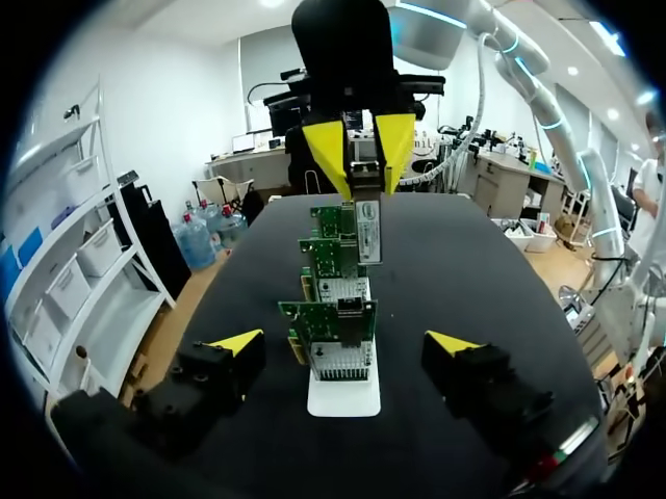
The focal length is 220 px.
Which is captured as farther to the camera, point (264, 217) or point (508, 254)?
point (264, 217)

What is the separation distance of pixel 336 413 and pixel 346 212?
231 millimetres

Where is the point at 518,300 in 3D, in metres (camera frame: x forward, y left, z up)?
(0.294, -0.316, -0.085)

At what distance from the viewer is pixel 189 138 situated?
68.14 inches

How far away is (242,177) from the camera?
2926 millimetres

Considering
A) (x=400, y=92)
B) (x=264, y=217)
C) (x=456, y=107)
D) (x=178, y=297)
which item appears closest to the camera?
(x=400, y=92)

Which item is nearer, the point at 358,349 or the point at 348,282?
the point at 358,349

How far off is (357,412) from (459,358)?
18.1cm

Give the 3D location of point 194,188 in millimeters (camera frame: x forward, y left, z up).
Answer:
(1953, 1664, 732)

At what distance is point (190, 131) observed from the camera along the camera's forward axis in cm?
171.8

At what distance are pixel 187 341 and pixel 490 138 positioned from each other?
8.022ft

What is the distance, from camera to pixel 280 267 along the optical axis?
40.9 centimetres

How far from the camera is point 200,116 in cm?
179.9

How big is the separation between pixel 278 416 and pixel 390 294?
9.54 inches

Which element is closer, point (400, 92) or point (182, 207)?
point (400, 92)

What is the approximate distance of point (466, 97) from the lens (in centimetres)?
210.8

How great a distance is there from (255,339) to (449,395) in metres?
0.09

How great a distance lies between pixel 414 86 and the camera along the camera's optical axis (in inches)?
5.27

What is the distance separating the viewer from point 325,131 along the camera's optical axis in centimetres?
13.6

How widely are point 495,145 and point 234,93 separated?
3.45 m

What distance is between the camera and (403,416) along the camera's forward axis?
0.18 m

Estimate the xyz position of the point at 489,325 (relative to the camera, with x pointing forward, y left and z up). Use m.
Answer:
(0.266, -0.223, -0.109)

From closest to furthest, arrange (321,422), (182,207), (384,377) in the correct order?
(321,422), (384,377), (182,207)
